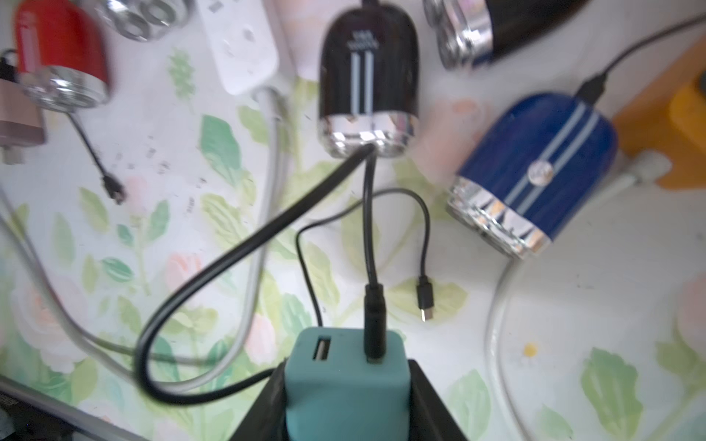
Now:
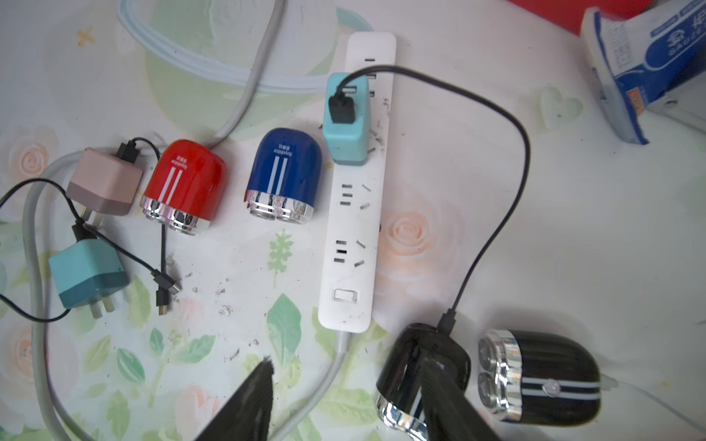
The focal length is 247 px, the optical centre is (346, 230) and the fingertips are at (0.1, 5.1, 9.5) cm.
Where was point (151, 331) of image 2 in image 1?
[116, 228]
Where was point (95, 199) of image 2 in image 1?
out of view
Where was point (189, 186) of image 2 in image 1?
[50, 34]
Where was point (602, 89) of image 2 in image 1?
out of view
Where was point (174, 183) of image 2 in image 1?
[36, 43]
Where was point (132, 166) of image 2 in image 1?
[13, 84]
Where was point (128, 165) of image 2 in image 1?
[9, 83]
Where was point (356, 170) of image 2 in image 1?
out of view
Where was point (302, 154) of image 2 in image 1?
out of view
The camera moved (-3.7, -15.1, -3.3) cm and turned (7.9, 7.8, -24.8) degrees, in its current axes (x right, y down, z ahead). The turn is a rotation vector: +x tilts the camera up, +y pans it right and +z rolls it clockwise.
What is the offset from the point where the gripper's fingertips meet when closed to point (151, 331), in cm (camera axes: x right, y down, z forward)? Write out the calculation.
Same point in image 1: (116, 228)
Lens distortion: small
Without the rotation = (116, 228) rotated by (-7.9, -7.8, 24.8) degrees = (69, 147)
Parallax in y = 147 − 331 = -184 px
Pixels from centre = 147 − 230 = -83 px
Depth = (focal length × move down − pixels from centre × move ahead) / parallax = (247 × (-15.1) − (-83) × (-3.3)) / (-184) = (-3729.7 − 273.9) / (-184) = -4003.6 / (-184) = 21.8 cm
Right of the camera ≈ -17.3 cm
Down from the camera ≈ 8.2 cm
Offset = (right, down, depth) − fingertips = (-17.3, 8.2, 21.8) − (0.1, 5.1, 9.5) = (-17.4, 3.1, 12.3) cm
Between the fingers? no
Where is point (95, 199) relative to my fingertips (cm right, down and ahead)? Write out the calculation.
Same point in image 1: out of view, so can't triangulate
Depth by eye ≈ 21.9 cm
Right of the camera ≈ -22.2 cm
Down from the camera ≈ -2.6 cm
Offset = (right, down, depth) − fingertips = (-22.2, -2.6, 21.9) − (0.1, 5.1, 9.5) = (-22.3, -7.7, 12.4) cm
Between the fingers? no
